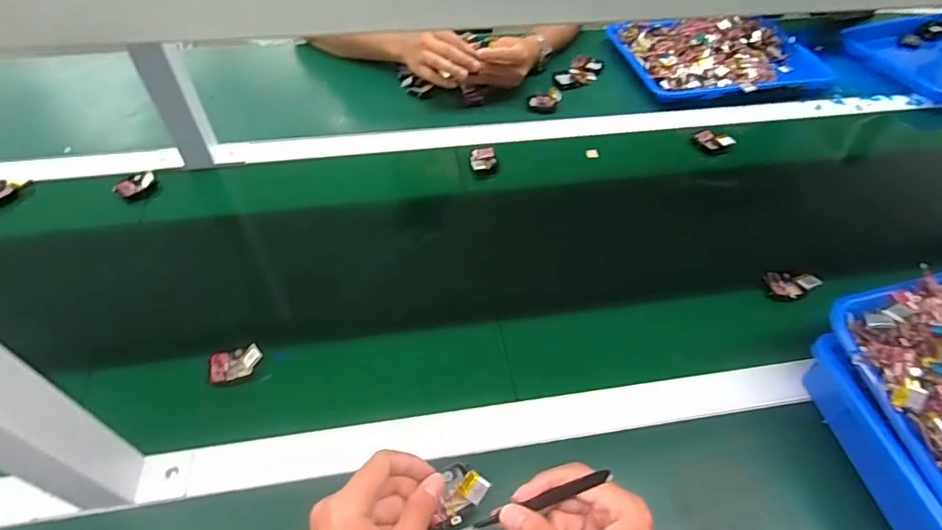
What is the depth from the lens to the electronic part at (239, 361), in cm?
50.1
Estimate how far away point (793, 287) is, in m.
0.577
